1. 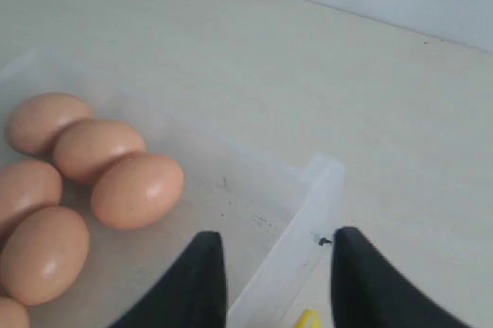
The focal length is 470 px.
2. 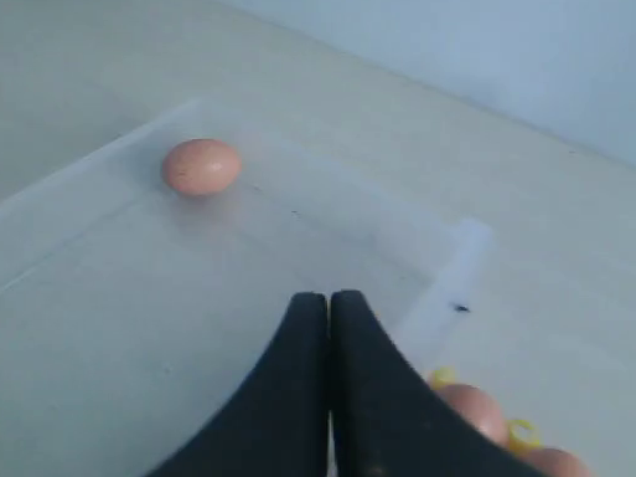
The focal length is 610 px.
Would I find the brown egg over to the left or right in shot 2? left
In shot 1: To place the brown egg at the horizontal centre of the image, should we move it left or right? right
